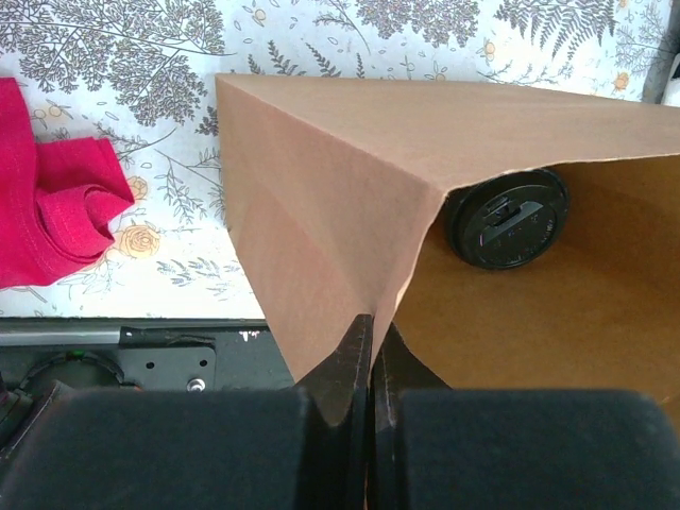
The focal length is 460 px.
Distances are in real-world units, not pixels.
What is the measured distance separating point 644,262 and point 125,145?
0.36 m

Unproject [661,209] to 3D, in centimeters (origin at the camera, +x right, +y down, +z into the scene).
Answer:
(19.8, -2.8, 26.2)

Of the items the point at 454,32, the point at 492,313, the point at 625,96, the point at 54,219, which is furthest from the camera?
the point at 625,96

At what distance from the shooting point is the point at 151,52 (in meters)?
0.33

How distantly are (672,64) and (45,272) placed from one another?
25.79 inches

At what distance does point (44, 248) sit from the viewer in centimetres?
30.9

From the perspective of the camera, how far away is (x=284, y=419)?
1.33 inches

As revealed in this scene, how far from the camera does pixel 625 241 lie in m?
0.29

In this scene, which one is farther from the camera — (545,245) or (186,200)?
(186,200)

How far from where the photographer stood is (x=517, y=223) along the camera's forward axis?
0.30 metres

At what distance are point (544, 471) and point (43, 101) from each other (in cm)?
37.8

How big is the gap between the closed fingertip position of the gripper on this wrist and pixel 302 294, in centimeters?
4.0

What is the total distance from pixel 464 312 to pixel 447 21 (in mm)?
275

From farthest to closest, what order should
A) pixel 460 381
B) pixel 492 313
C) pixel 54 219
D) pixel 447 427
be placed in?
pixel 54 219, pixel 492 313, pixel 460 381, pixel 447 427

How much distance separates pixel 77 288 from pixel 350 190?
11.92 inches

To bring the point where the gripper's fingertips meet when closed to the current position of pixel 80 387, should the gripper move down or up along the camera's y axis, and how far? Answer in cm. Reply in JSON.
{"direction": "down", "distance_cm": 6.6}

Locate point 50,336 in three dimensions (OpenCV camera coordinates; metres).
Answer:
(-0.211, 0.060, 0.354)

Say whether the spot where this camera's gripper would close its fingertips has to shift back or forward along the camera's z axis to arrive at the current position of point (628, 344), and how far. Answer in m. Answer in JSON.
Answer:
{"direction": "forward", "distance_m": 0.084}

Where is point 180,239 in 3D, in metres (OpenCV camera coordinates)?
(-0.124, -0.012, 0.370)

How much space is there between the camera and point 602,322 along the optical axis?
0.25 metres

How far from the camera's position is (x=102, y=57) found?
0.33 metres

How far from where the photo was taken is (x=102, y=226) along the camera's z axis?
332 mm

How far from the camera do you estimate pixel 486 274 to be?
0.31 m

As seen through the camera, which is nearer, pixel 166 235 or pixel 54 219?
pixel 54 219

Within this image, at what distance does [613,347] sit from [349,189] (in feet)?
0.63

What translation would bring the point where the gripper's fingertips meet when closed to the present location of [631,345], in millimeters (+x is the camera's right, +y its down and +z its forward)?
(146, 29, 83)

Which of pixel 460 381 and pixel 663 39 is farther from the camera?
pixel 663 39
